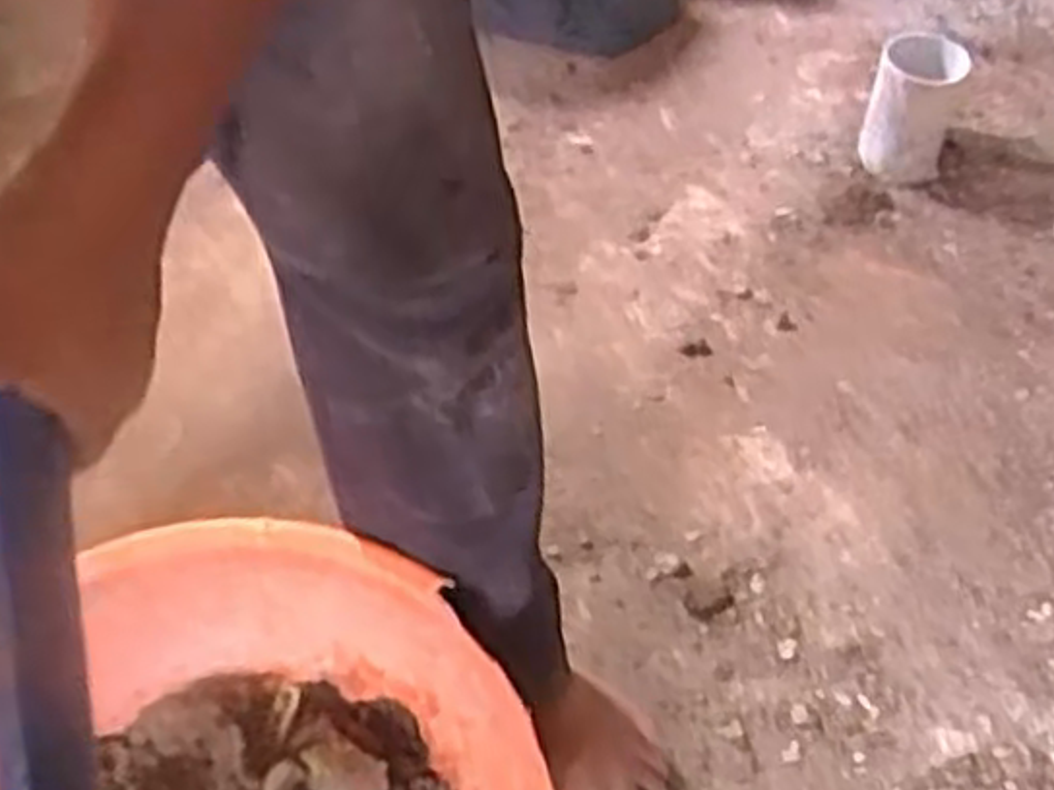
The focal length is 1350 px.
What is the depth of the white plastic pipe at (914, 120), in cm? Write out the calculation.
Edge pixels: (939, 33), (887, 187)
Physical size ≈ 17.4 cm
Size in pixels = sqrt((939 - 887)^2 + (187 - 33)^2) = 163 px
Depth = focal length * physical size / size in pixels = 1350 * 17.4 / 163 = 144.1 cm
